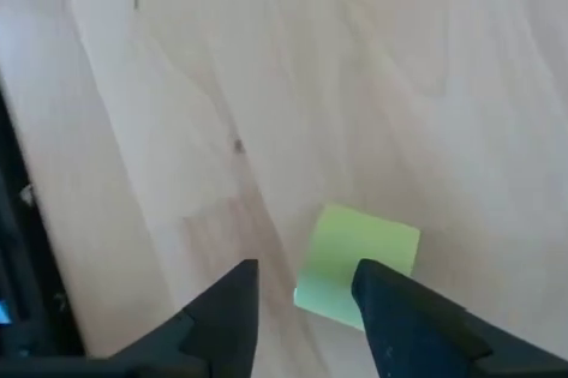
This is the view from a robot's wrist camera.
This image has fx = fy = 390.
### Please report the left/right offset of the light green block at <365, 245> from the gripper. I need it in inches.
0.5 in right or so.

